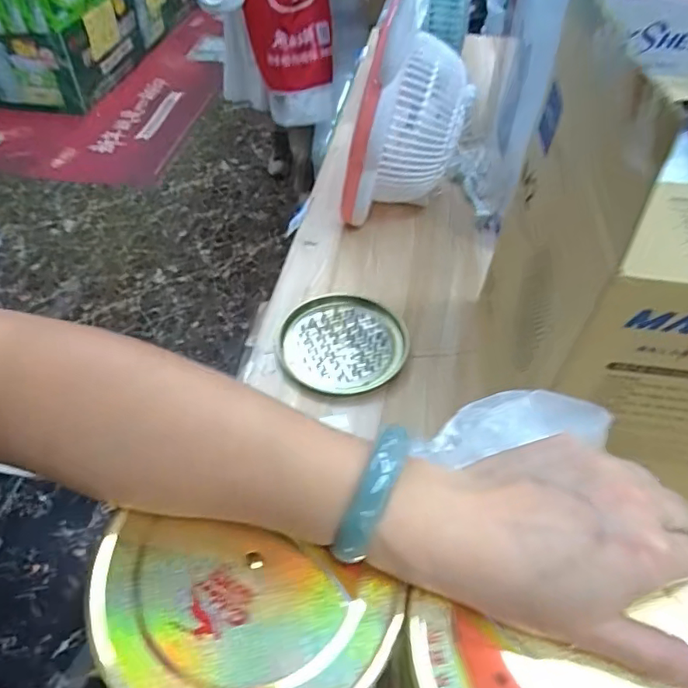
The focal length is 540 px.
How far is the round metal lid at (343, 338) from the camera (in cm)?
61.0
